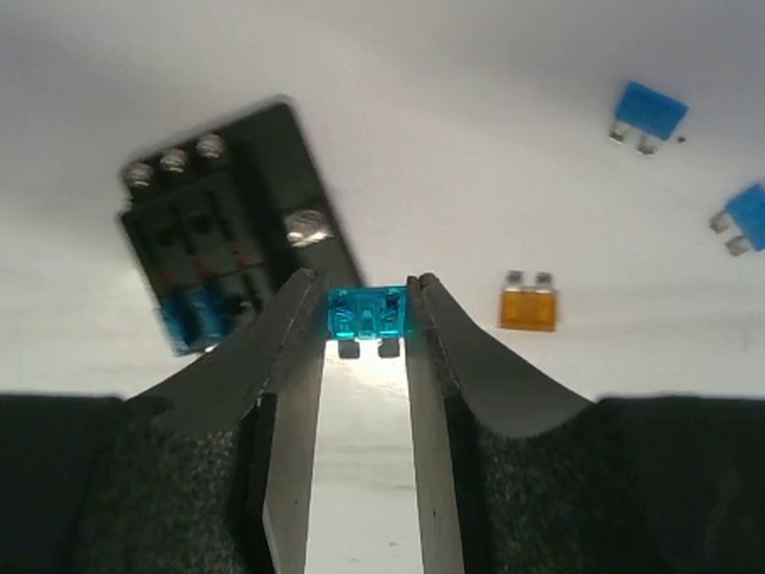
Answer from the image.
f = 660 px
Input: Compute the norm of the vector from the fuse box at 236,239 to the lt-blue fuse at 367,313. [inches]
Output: About 3.3 in.
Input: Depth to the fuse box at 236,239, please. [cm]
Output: The fuse box at 236,239 sits about 22.0 cm away.
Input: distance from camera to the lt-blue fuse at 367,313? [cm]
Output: Its depth is about 15.0 cm.
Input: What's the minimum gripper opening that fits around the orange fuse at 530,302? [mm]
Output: Probably around 18 mm.
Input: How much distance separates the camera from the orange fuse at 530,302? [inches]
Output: About 8.8 in from the camera.
